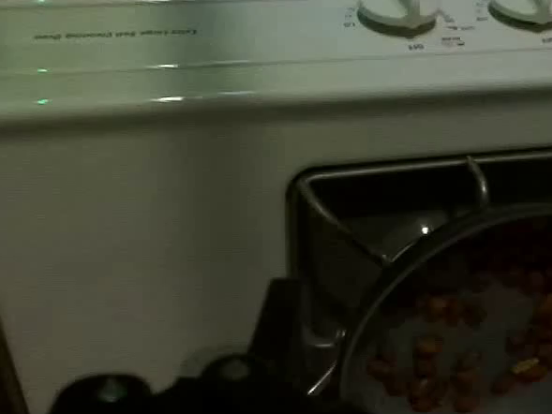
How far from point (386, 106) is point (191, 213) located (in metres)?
0.126

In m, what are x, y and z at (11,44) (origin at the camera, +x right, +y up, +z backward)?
(-0.142, 0.088, -0.400)

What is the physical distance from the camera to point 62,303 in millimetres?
414

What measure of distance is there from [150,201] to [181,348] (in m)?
0.112

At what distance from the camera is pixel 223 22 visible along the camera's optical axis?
425 millimetres

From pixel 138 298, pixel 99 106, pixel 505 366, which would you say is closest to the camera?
pixel 99 106

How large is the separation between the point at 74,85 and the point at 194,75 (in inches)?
2.38

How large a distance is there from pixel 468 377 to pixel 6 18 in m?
0.361

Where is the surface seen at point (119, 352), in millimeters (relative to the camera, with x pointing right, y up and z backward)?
(-97, -92, -440)

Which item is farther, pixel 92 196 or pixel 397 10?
pixel 397 10

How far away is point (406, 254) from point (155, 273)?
0.496 feet

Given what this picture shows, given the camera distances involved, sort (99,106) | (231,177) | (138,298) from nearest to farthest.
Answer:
(99,106)
(231,177)
(138,298)

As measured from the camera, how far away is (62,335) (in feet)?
1.399

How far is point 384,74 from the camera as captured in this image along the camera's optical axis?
386 mm

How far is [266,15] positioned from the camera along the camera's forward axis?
1.420 ft

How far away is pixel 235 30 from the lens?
417 mm

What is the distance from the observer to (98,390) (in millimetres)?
107

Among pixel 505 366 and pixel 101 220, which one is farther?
pixel 505 366

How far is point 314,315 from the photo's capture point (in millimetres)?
452

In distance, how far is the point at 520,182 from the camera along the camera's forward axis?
0.435 metres

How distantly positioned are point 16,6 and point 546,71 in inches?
12.47

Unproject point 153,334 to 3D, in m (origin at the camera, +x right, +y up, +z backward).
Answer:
(-0.076, -0.080, -0.438)

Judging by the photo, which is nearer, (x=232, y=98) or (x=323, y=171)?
(x=232, y=98)
